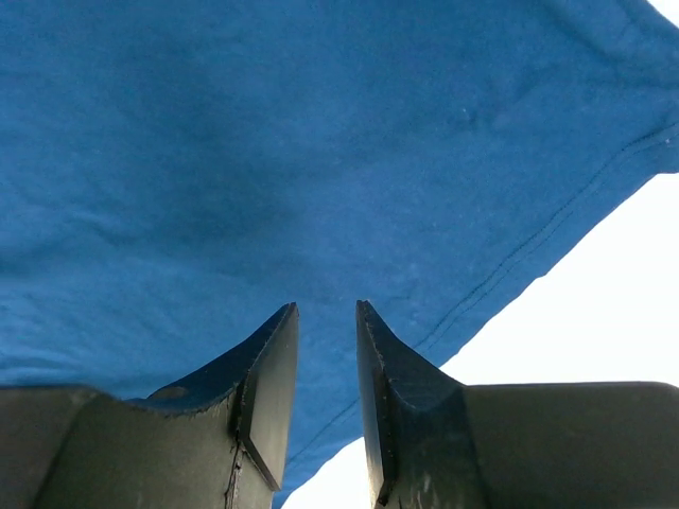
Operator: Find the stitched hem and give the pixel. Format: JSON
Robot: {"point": [530, 249]}
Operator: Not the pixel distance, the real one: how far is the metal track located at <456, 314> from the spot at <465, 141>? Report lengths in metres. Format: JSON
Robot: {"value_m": null}
